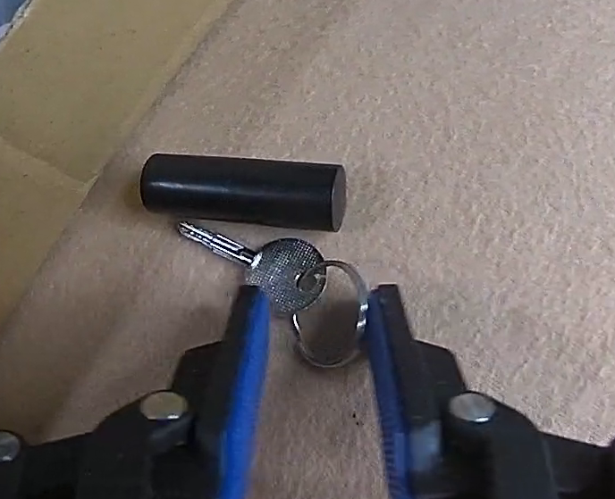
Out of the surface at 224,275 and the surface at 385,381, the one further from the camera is the surface at 224,275.
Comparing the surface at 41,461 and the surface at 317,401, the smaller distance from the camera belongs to the surface at 41,461.
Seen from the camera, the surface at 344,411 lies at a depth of 5.1 in.
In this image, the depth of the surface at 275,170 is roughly 5.2 in.
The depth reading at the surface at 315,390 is 5.2 in.
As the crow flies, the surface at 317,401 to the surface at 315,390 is 0.1 in.
